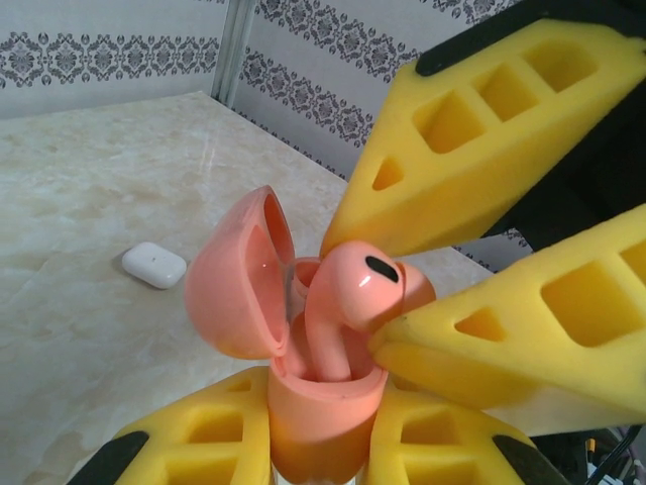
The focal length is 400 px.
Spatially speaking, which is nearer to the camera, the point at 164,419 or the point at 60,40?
the point at 164,419

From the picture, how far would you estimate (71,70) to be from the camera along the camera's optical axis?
0.58 m

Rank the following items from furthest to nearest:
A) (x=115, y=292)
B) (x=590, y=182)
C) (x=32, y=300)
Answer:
(x=115, y=292) > (x=32, y=300) > (x=590, y=182)

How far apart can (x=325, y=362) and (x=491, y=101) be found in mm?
58

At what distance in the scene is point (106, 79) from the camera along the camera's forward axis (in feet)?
2.08

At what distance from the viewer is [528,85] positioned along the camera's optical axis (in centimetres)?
6.9

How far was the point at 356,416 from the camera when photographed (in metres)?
0.07

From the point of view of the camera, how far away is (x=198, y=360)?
36.2 centimetres

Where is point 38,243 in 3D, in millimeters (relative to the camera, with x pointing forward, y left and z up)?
(397, 280, 3)

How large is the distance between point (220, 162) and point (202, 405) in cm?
60.5

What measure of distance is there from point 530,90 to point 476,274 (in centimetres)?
62.7

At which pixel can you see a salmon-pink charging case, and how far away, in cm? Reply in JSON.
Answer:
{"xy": [316, 409], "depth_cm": 6.3}

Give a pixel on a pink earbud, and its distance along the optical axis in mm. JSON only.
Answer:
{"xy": [349, 293], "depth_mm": 62}

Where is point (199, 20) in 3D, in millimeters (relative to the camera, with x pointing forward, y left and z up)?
(725, 215, 414)

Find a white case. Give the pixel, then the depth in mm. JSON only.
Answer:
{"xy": [154, 265], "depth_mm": 401}

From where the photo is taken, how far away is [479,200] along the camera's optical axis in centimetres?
8.2

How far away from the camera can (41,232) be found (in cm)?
40.6

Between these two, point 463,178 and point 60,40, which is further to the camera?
point 60,40

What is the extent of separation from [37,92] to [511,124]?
681mm

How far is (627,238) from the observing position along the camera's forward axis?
0.06 meters
